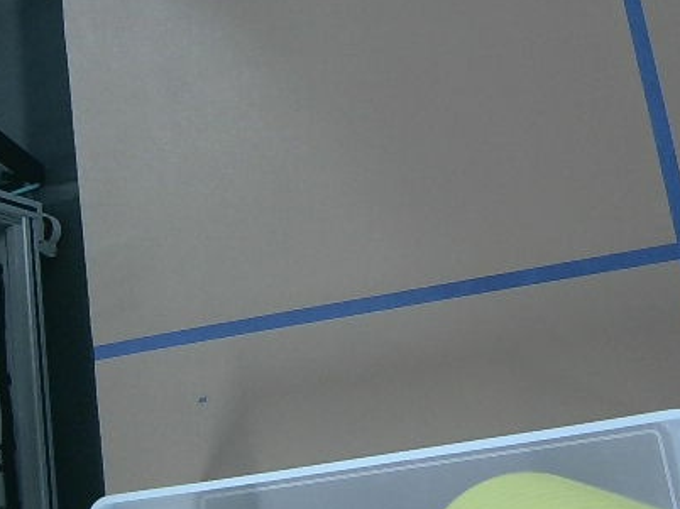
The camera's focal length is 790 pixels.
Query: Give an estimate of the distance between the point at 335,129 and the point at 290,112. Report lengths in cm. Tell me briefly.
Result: The distance separating the point at 335,129 and the point at 290,112 is roughly 3.5 centimetres.
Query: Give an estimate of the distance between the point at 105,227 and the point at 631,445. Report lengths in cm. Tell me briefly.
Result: The distance separating the point at 105,227 and the point at 631,445 is roughly 37.5 centimetres.
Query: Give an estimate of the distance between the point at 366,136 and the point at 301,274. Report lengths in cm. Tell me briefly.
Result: The distance separating the point at 366,136 and the point at 301,274 is roughly 10.1 centimetres.
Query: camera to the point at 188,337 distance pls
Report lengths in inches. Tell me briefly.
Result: In camera coordinates, the point at 188,337 has a depth of 21.0 inches.
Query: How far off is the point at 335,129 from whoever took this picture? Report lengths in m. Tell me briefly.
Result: From where the picture was taken, the point at 335,129 is about 0.526 metres away.
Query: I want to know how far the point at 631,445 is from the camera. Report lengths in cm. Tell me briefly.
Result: From where the picture was taken, the point at 631,445 is about 44.4 centimetres away.
